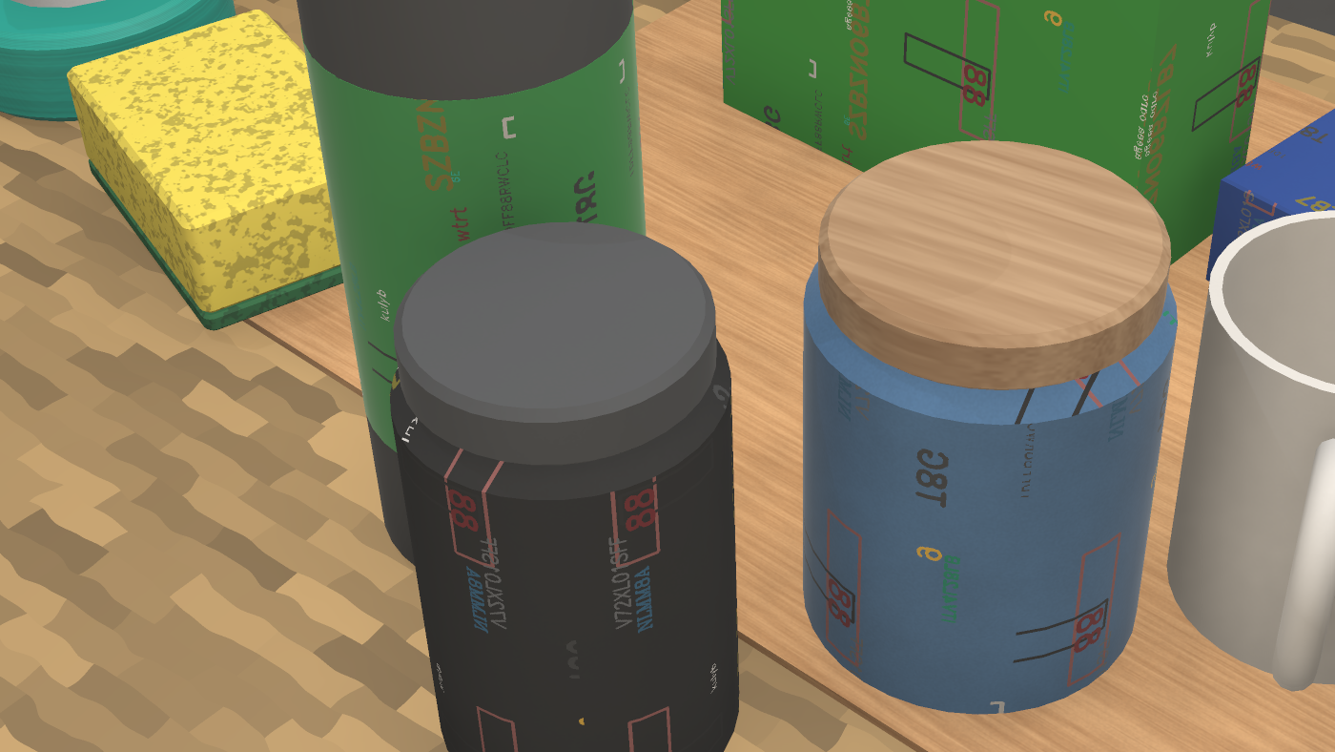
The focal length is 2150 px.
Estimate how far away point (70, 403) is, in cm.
62.9
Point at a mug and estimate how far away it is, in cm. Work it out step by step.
Location: (1263, 456)
Endpoints: (1251, 229), (1251, 665)
Span in pixels = 665 - 229 = 436 px
Physical span ~ 10.7 cm
Depth = focal length * physical span / span in pixels = 2150 * 10.7 / 436 = 52.8 cm
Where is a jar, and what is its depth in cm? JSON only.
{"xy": [982, 422], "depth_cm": 45.4}
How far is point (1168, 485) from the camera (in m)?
0.580
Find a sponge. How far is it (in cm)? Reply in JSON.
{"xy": [215, 163], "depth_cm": 64.6}
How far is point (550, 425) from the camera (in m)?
0.423
